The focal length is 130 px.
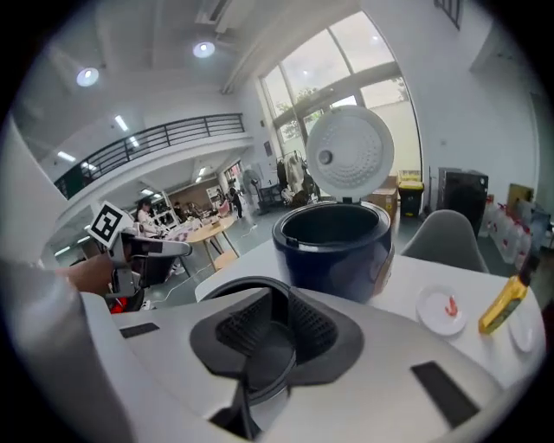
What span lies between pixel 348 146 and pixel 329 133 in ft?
0.272

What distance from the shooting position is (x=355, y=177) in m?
0.399

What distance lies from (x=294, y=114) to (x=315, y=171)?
453.0 centimetres

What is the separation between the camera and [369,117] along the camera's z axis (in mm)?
287

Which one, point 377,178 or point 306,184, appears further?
point 306,184

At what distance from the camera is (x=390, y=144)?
10.72 inches

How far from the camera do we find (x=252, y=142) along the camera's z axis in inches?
205.67

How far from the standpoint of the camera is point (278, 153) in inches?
182.97

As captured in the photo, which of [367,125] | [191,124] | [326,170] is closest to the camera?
[367,125]

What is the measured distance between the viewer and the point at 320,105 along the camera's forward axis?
2.849 m

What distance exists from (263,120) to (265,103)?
0.712 m

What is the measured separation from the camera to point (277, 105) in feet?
12.602

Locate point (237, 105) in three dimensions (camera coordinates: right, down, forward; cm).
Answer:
(-186.3, -548.5, 467.8)

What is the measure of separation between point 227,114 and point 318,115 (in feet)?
13.279

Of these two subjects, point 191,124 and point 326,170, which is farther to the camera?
point 191,124

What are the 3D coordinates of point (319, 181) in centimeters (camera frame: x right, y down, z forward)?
(16.3, -17.1, 48.6)

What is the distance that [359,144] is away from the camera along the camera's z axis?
1.154 feet
